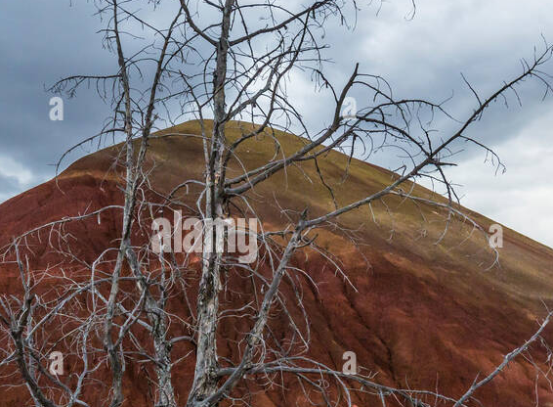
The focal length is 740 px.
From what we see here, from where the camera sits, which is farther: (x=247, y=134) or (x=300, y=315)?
(x=300, y=315)

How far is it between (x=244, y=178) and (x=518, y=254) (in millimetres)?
39321

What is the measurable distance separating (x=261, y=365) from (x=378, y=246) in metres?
30.0

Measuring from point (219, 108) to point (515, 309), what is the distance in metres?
30.8

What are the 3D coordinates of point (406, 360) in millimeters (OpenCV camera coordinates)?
(4854, 5901, 28016)

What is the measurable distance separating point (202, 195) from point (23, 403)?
18329 millimetres

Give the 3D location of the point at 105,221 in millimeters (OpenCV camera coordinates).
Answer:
(-6923, 719, 29525)

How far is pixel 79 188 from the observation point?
2918cm

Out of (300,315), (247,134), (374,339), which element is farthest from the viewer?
(374,339)

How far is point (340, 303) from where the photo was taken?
30.4 m

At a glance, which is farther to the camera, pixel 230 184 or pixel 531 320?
pixel 531 320

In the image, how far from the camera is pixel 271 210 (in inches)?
1304

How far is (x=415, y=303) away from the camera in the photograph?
31.2 meters

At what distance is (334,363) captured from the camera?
26.4 m

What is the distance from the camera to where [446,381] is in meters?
27.5

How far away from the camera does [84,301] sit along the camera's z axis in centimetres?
1511

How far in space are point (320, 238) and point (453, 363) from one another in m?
8.02

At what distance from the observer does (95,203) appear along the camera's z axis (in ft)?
98.9

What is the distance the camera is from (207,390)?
523cm

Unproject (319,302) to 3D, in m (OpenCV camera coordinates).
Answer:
(1.67, 3.91, 29.24)

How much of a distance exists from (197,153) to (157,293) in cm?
2256

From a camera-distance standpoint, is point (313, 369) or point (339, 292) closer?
point (313, 369)

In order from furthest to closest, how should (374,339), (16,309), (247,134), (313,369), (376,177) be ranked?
(376,177) > (374,339) > (16,309) > (247,134) > (313,369)
